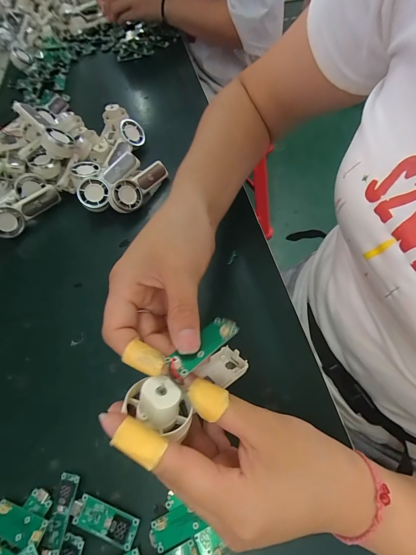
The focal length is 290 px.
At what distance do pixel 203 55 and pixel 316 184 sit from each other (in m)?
0.852

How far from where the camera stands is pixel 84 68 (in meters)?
0.631

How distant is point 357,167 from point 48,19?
33.24 inches

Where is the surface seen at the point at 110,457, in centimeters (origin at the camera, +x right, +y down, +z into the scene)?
(-8.0, 14.7, 23.5)

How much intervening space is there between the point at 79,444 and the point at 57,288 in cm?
16.5

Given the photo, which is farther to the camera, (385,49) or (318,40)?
(318,40)

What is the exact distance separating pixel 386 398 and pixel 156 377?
0.235 m

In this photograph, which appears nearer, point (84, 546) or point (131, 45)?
point (84, 546)

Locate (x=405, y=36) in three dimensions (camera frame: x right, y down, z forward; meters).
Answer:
(0.116, -0.142, 0.169)

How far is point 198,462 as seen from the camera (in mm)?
135

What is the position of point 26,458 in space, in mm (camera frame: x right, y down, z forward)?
(-152, 151, 240)

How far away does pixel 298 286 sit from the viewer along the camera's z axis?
0.402m

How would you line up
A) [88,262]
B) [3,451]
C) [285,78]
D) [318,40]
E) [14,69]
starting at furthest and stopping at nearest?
[14,69], [88,262], [285,78], [3,451], [318,40]

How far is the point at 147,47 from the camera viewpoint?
614 mm

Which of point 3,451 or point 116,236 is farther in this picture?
point 116,236

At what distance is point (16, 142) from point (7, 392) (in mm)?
342

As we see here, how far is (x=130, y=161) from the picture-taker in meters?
0.379

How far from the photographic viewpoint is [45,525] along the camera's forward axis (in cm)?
20.8

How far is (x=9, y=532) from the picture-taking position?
20.8 cm

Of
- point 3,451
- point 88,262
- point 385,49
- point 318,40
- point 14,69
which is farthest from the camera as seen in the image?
point 14,69

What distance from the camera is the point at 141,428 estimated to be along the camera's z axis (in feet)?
0.446

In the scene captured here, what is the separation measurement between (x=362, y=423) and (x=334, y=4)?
37.5cm

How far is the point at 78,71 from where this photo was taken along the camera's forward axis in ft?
2.027
